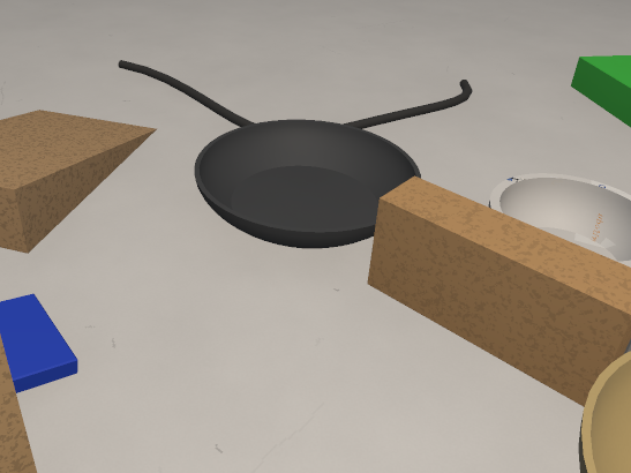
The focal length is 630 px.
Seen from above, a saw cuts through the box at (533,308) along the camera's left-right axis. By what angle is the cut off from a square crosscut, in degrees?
53
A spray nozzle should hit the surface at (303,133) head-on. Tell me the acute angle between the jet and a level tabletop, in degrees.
28
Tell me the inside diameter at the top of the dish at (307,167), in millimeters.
101
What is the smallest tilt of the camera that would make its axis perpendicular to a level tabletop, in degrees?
55
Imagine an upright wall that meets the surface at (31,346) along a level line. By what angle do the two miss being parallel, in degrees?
80
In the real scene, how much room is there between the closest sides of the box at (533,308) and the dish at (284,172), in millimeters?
5
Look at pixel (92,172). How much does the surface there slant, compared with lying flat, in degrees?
90
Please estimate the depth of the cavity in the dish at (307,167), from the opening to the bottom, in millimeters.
19
